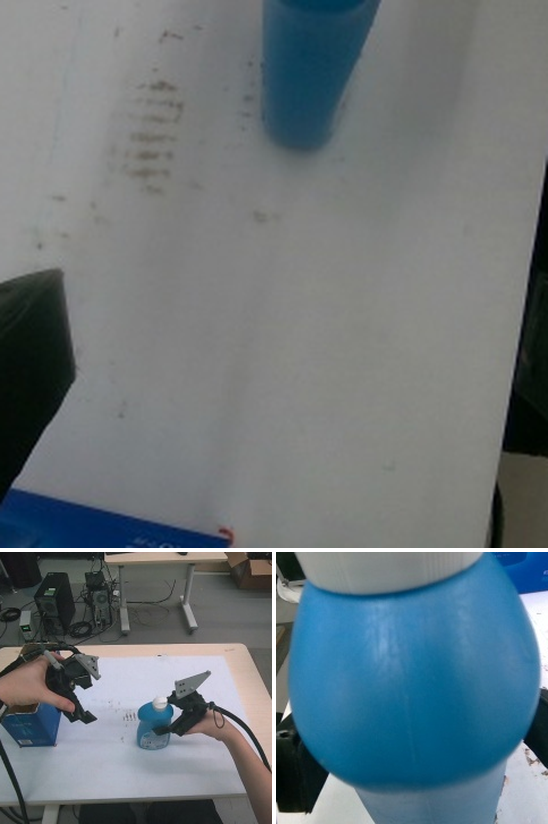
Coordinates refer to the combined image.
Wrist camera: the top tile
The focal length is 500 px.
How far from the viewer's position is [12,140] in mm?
303

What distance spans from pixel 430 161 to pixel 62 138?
22.7 cm

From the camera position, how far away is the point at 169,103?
306 millimetres

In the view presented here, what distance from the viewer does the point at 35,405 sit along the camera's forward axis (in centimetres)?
8.0

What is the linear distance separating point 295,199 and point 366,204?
4.2cm

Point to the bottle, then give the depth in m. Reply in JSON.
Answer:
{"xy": [314, 62], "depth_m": 0.198}

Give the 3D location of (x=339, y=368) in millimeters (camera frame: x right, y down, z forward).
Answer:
(38, 56, 293)

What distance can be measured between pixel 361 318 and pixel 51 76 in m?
0.246

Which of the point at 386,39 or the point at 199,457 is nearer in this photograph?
the point at 199,457

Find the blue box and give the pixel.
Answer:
(92,535)

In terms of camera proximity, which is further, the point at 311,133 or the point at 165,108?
the point at 165,108

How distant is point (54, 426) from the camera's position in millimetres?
288

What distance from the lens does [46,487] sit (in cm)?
28.6

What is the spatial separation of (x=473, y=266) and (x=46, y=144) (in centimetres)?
27.1

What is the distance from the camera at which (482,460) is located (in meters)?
0.291

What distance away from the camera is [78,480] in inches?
11.28

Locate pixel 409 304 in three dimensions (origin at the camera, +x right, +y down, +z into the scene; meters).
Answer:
(0.079, 0.018, 0.297)

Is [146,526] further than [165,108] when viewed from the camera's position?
No

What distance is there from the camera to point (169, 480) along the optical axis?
287mm
